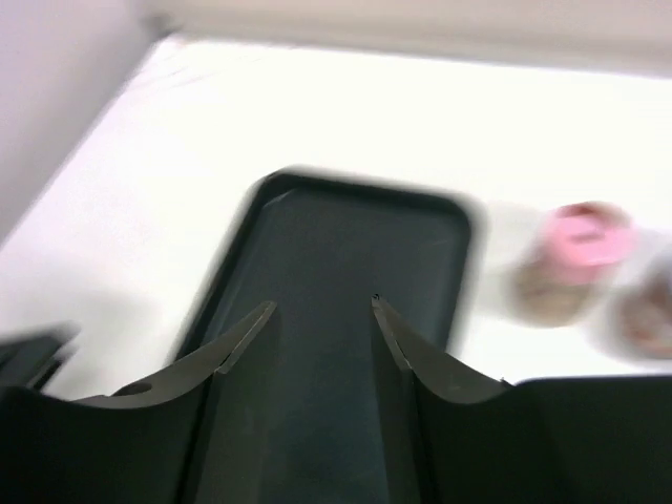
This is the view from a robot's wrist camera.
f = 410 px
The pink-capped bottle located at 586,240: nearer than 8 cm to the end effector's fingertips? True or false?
false
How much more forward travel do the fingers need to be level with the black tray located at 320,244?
roughly 20.1 cm
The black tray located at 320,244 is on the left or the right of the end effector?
left
